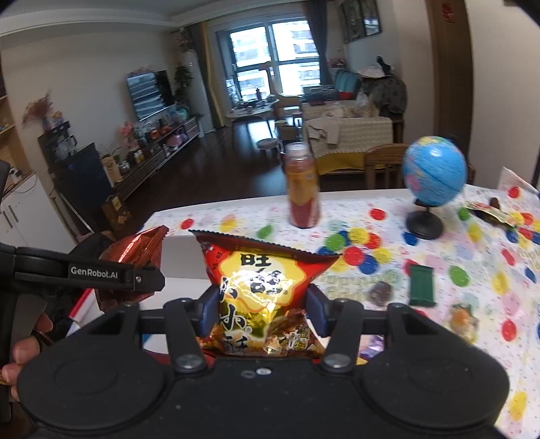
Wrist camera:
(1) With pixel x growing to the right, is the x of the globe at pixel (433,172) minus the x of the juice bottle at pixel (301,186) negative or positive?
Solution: positive
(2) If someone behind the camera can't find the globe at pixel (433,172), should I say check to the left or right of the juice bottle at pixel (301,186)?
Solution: right
